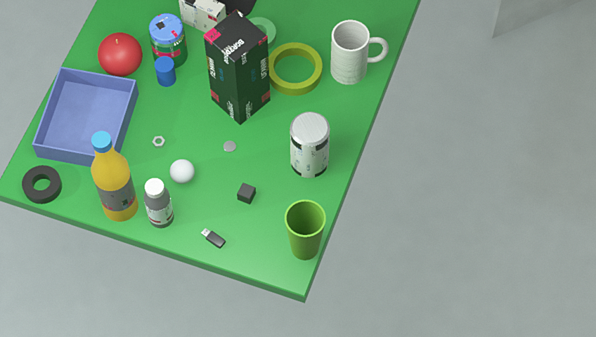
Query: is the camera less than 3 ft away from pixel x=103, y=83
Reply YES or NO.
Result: NO
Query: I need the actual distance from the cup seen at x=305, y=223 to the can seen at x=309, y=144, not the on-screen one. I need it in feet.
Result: 0.4
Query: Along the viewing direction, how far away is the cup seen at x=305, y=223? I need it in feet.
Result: 6.5
